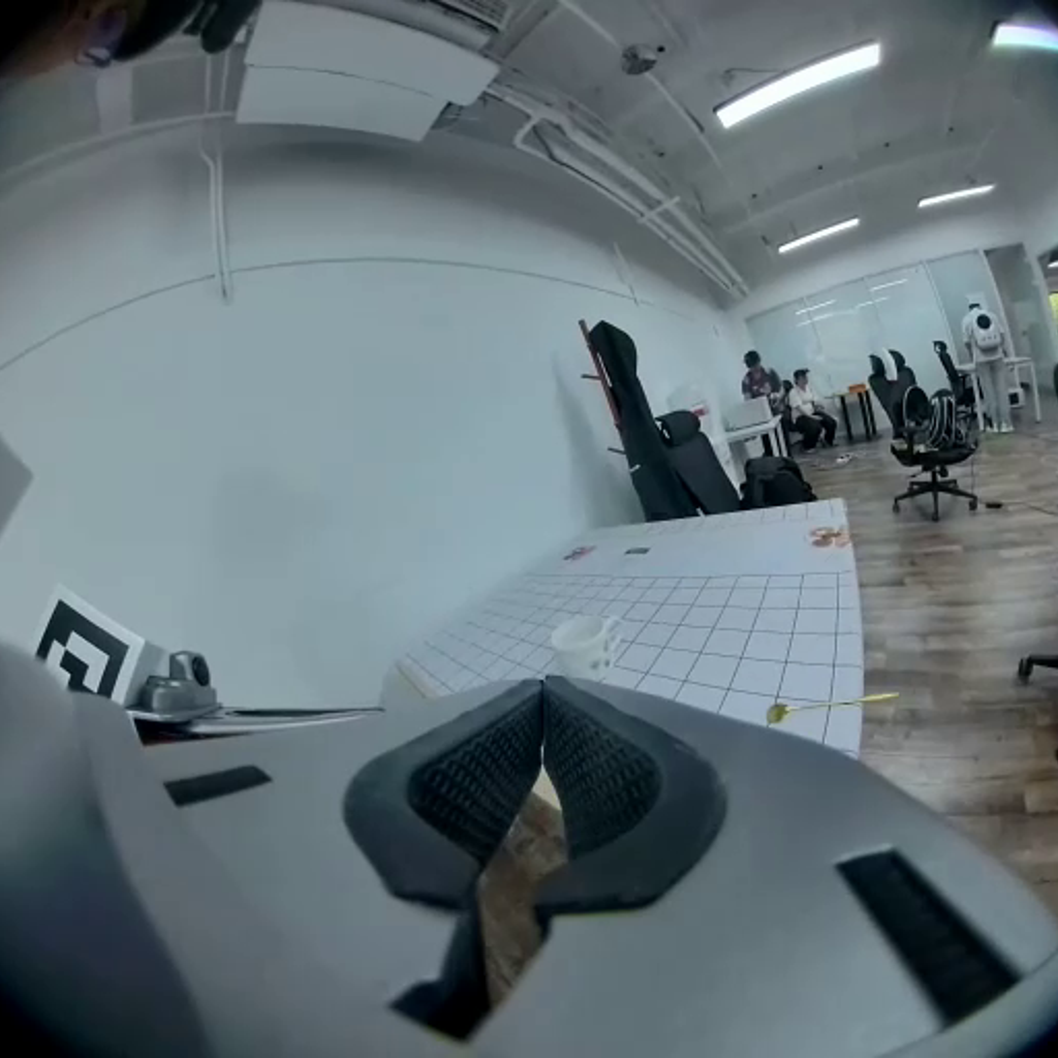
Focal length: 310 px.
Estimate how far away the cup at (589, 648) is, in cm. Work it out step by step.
Physical size ≈ 10.4 cm
Edge pixels: (552, 648), (614, 648)
Size in the image = 614 − 552 = 62 px
Depth = focal length × physical size ÷ size in the image = 310 × 10.4 ÷ 62 = 52.0 cm
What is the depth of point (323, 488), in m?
0.80
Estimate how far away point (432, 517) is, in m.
1.01
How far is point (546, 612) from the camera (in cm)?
81.8
